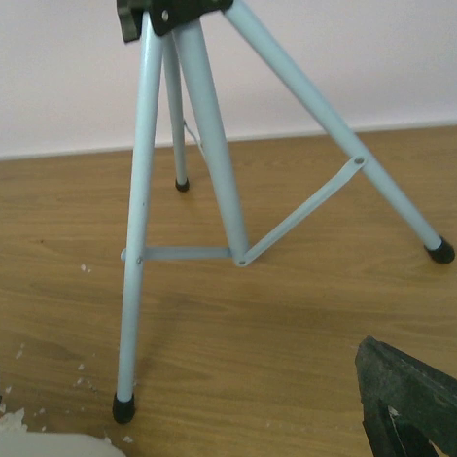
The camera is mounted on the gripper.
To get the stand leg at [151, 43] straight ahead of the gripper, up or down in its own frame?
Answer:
Up.
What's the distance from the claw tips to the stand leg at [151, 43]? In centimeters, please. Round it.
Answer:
~19 centimetres.
